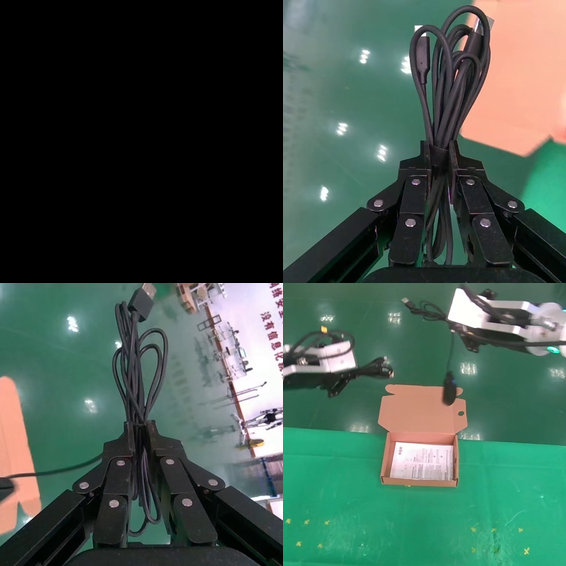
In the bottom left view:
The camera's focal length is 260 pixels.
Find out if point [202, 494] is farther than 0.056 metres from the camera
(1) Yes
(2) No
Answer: 1
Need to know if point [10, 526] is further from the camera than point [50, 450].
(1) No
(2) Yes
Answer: 1
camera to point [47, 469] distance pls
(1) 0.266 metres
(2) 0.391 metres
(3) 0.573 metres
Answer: 3
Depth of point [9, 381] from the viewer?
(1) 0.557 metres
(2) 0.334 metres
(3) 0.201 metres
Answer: 1
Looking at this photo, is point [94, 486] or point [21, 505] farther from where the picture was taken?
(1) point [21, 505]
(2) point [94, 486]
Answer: 1
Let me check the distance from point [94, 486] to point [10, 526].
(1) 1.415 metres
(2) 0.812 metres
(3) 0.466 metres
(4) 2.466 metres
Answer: 3
